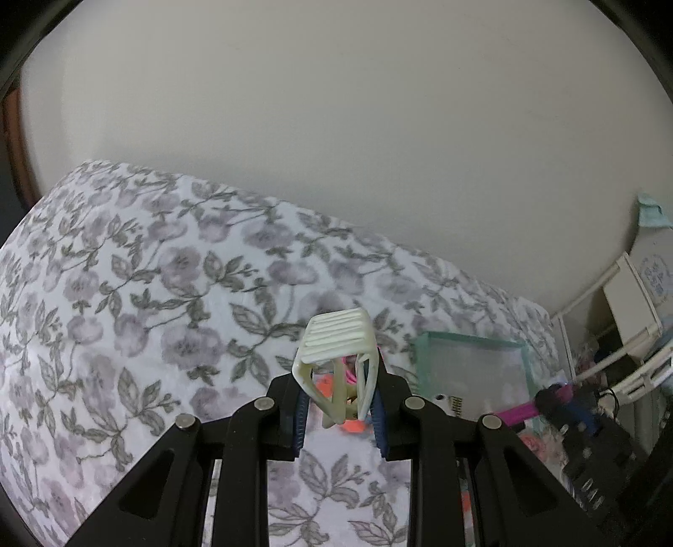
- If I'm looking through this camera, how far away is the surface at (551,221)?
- Relative to the camera, the surface at (551,221) sits at a depth of 0.367 meters.
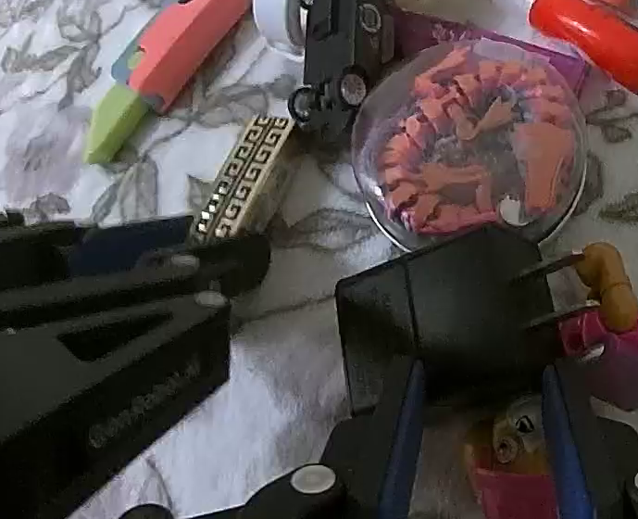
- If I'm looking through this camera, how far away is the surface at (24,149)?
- Relative to the camera, the surface at (24,149) sits at a depth of 0.274 meters.
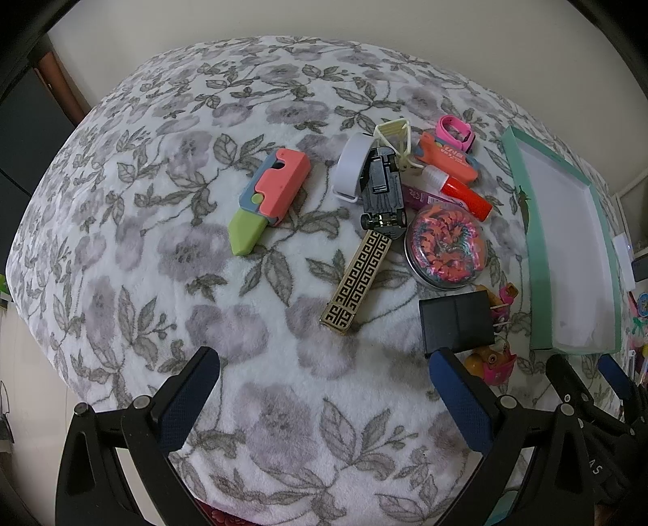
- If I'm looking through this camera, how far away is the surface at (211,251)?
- Relative to the camera, the surface at (211,251) sits at a depth of 0.196 meters.
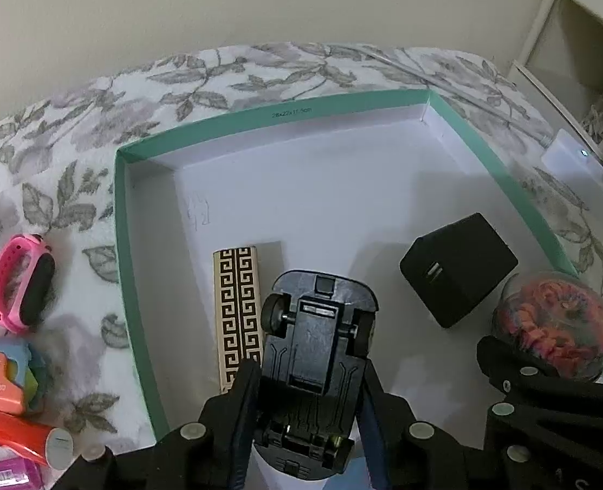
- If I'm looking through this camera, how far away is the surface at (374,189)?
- Relative to the camera, the surface at (374,189) sits at a depth of 0.205 meters.
